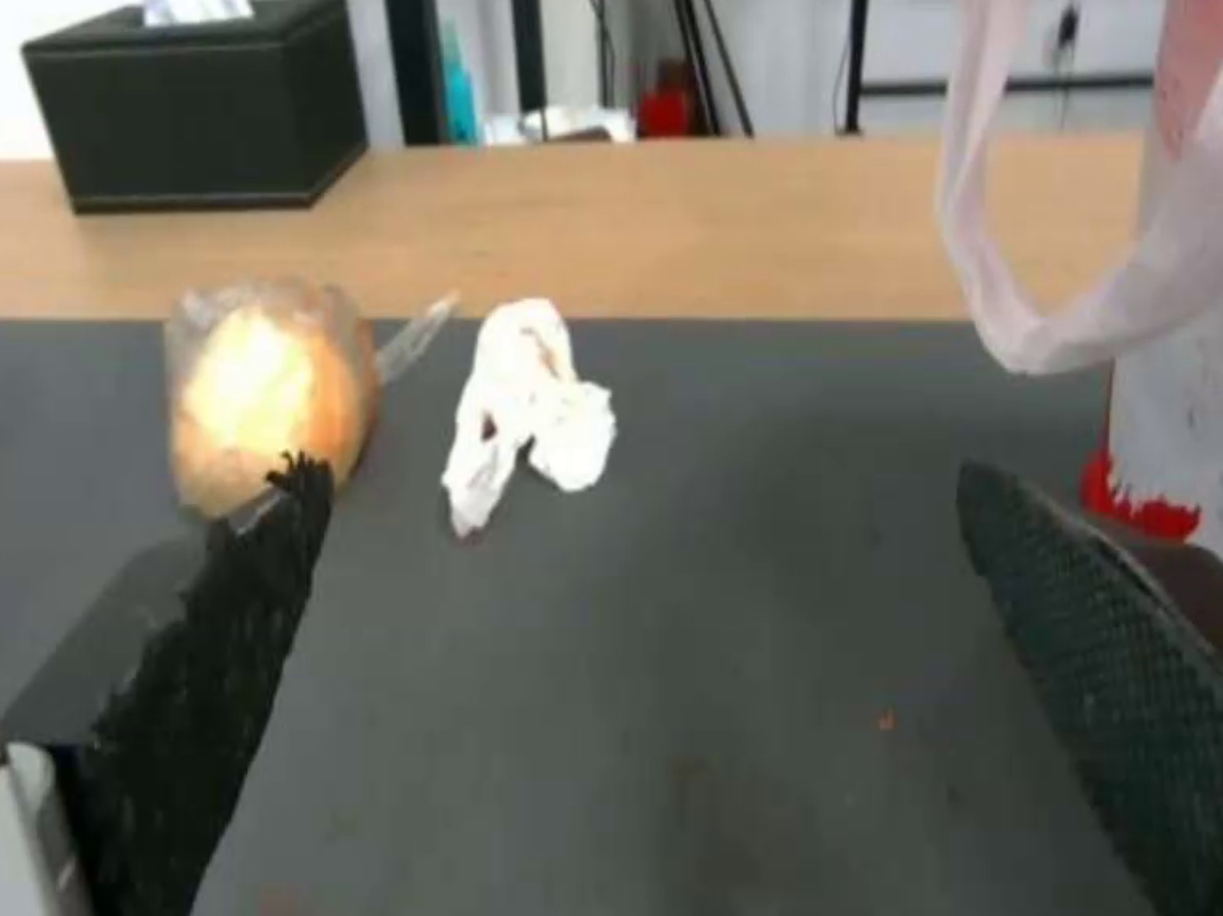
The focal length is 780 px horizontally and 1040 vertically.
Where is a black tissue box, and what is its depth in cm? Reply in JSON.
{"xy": [227, 114], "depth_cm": 57.8}
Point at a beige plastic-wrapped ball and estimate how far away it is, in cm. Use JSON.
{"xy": [270, 361], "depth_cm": 30.7}
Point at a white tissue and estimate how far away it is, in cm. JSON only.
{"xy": [526, 396], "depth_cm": 33.0}
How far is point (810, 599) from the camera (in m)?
0.276
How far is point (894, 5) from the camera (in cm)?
248.5
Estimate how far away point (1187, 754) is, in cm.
7.8
